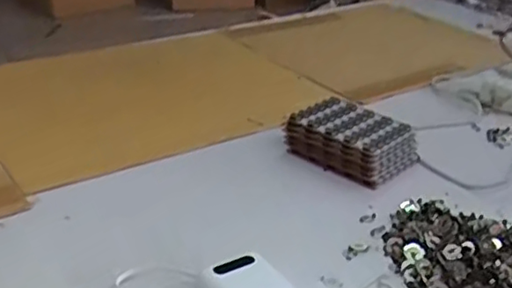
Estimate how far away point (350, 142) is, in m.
0.843
